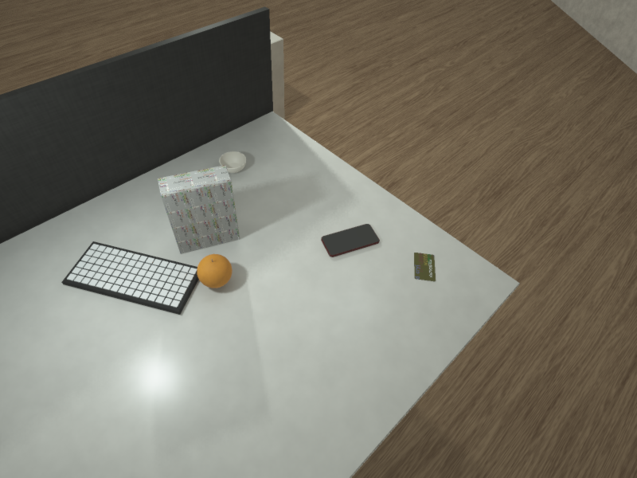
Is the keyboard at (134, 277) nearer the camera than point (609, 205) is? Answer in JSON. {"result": true}
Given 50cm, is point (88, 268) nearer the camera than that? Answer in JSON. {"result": false}
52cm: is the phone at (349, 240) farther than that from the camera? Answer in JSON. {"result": true}
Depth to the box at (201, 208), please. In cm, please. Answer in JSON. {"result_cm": 98.7}
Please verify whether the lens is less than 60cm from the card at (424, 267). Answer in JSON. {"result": false}
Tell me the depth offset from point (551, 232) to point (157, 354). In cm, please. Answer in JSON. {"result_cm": -132.2}
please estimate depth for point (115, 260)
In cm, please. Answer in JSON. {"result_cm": 104.0}
